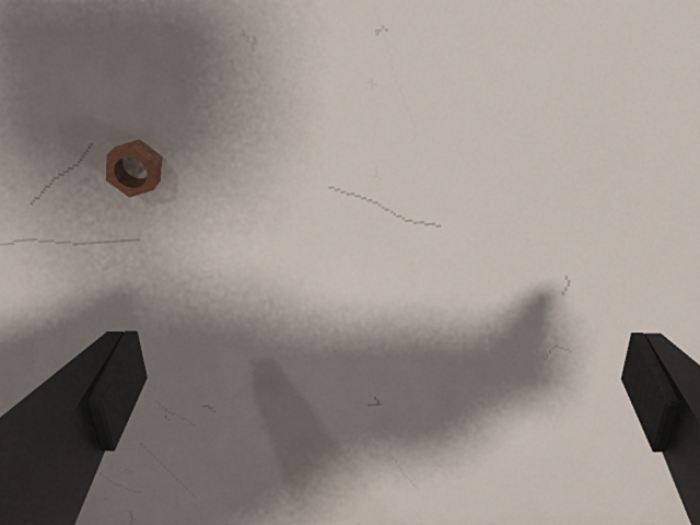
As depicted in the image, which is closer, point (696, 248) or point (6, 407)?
point (696, 248)

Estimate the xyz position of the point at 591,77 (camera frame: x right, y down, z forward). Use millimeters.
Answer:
(47, -36, 136)

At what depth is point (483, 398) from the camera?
0.176 metres

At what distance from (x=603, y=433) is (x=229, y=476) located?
9.9 centimetres

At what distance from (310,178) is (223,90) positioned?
0.025 m

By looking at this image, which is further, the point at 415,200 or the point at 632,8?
the point at 415,200

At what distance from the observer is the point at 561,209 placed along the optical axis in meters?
0.150

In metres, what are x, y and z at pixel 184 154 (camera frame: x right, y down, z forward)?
(-0.034, -0.022, 0.148)

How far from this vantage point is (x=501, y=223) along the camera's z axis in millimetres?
152

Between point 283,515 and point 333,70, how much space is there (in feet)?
0.408

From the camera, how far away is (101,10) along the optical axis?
0.135 metres

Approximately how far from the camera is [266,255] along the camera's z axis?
15.9cm

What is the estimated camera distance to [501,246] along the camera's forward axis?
155 millimetres

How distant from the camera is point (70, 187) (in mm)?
153

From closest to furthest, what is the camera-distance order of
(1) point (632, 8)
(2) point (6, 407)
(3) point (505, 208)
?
(1) point (632, 8) < (3) point (505, 208) < (2) point (6, 407)

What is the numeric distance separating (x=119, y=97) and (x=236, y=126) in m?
0.023

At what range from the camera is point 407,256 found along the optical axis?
0.157 m
